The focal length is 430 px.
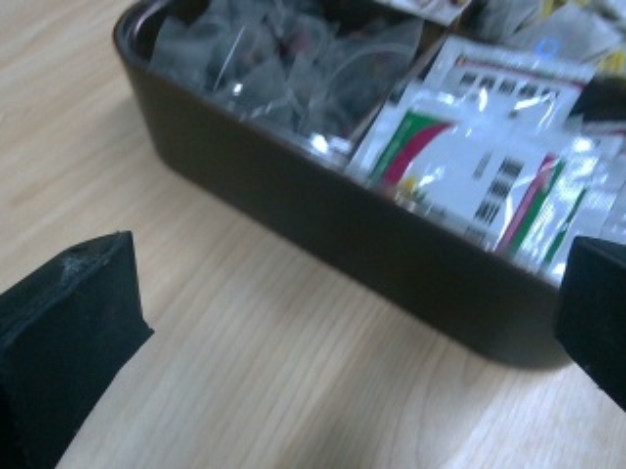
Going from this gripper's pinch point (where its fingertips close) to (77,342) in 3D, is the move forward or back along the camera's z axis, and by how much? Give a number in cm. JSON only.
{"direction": "back", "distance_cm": 4.6}

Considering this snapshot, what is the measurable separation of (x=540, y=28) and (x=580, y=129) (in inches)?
2.96

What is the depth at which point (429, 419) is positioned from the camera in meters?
0.161

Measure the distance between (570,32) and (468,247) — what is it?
0.172 m

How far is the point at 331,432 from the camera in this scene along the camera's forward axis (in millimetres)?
158

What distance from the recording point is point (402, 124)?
7.05 inches

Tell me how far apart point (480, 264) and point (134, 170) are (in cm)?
18.1

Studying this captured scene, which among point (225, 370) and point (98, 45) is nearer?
point (225, 370)

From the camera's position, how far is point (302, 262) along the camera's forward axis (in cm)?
19.8

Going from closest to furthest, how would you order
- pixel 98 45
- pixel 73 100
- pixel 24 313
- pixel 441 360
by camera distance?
pixel 24 313, pixel 441 360, pixel 73 100, pixel 98 45

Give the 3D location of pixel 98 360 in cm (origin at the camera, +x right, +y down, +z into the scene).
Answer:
(-3.7, 2.2, 7.3)

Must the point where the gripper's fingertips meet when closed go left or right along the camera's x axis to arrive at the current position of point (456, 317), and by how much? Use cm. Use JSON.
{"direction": "right", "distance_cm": 4.7}

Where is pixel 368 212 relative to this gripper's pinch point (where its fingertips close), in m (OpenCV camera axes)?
(0.012, -0.016, 0.037)

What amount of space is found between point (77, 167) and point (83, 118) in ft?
0.134

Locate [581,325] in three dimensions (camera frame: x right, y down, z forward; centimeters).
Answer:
(5.3, 1.8, 8.3)

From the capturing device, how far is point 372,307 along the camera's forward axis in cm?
18.6

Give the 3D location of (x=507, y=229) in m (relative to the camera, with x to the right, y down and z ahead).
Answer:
(0.070, -0.002, 0.153)

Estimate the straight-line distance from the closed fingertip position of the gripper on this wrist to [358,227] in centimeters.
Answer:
5.0

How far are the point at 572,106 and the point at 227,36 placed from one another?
0.546 ft

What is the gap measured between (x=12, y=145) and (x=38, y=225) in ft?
0.212

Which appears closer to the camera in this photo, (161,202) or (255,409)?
(255,409)

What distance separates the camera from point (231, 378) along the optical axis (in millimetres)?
168

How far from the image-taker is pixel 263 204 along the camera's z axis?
0.194m

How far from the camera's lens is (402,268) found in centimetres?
16.3

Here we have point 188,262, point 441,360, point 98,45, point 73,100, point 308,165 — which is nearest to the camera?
point 308,165

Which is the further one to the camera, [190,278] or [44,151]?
[44,151]

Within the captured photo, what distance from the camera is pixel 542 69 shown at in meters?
0.195
